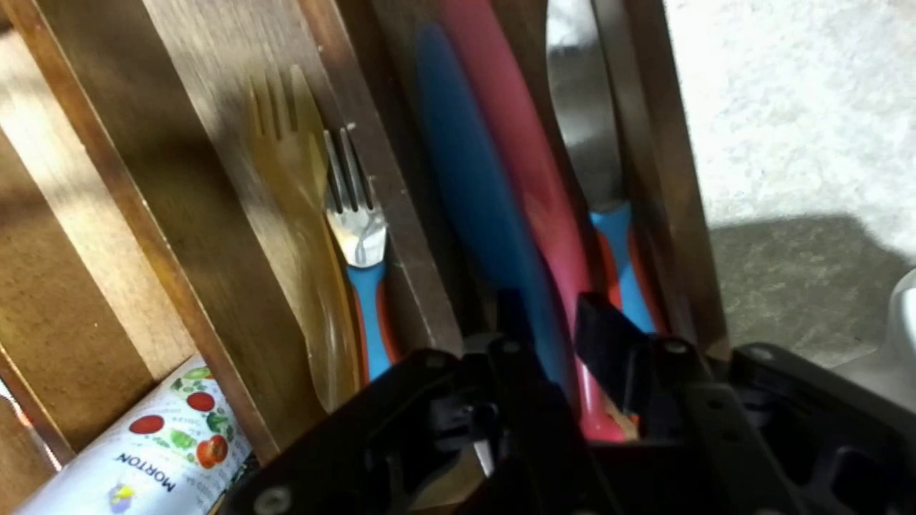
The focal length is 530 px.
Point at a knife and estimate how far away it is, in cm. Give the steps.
Pixel: (577, 70)
Edge pixels: (574, 172), (621, 162)
Size in pixels = sqrt((621 - 574)**2 + (172 - 162)**2) = 48 px
Physical size ~ 1.5 cm
Distance from the camera = focal length * physical size / size in pixels = 530 * 1.5 / 48 = 16.6 cm
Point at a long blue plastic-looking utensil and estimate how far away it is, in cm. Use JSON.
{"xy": [478, 199], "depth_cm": 15.6}
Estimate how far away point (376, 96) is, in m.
0.135
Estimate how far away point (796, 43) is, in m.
0.746
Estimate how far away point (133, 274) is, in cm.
20.3
